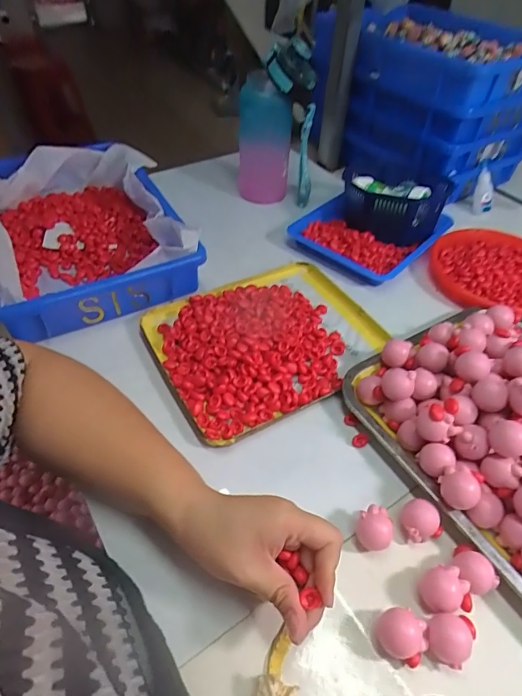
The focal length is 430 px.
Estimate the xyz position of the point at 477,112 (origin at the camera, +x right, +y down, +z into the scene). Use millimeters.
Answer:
(312, -339, 620)

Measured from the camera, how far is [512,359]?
15.95 inches

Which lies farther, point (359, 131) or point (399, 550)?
point (359, 131)

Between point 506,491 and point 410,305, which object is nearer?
point 506,491

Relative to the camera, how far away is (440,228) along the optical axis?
642 mm

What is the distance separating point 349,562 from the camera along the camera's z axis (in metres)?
0.35

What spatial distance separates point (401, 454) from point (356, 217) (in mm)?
398

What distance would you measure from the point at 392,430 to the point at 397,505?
2.74 inches

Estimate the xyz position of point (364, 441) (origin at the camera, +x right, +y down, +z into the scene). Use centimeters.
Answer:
(10.0, 9.0, 41.5)

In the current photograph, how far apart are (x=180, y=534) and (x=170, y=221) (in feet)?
1.31

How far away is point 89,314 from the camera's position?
1.639ft

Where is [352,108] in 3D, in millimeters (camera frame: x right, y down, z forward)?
(171, -446, 802)

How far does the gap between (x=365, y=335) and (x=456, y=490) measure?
220 mm

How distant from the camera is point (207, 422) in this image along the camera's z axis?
1.370 feet

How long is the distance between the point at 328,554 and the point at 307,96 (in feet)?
2.01

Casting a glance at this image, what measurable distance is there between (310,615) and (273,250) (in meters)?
0.49

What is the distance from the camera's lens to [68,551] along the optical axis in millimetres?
289

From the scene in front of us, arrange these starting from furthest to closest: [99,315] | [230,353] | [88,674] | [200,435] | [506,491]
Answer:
[99,315], [230,353], [200,435], [506,491], [88,674]

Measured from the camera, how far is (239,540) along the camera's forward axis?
0.930 ft

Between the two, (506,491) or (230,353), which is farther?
(230,353)

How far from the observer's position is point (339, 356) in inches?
19.27

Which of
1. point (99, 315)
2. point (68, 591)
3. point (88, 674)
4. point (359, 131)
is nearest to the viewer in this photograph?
point (88, 674)

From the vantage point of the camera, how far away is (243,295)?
0.53m
